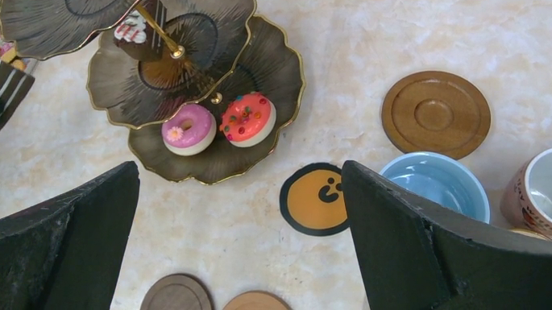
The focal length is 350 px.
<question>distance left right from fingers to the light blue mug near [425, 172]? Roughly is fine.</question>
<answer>Estimate: 176 mm right.</answer>
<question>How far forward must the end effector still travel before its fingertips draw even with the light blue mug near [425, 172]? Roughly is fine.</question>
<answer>97 mm ahead.</answer>
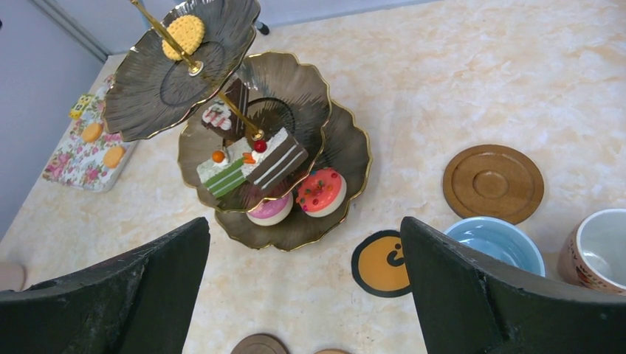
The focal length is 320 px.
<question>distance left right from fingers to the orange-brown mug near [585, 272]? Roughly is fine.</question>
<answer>Estimate: 235 mm right.</answer>
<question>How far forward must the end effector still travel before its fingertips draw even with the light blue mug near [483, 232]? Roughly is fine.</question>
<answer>87 mm ahead.</answer>
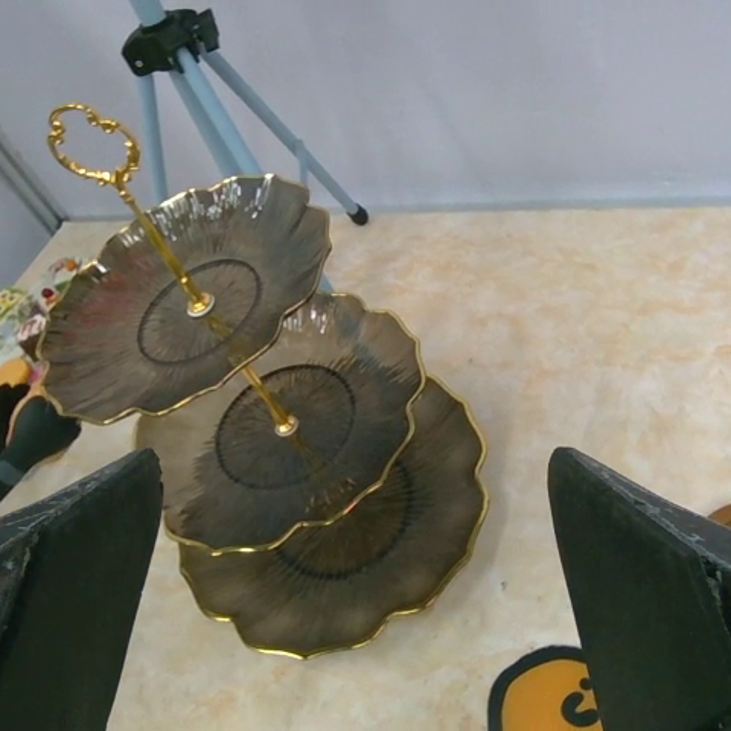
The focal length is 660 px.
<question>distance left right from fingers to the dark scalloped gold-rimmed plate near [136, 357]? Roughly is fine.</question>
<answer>Estimate: 120 mm left.</answer>
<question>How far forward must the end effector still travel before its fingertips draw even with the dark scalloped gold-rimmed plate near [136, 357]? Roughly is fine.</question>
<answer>148 mm ahead.</answer>
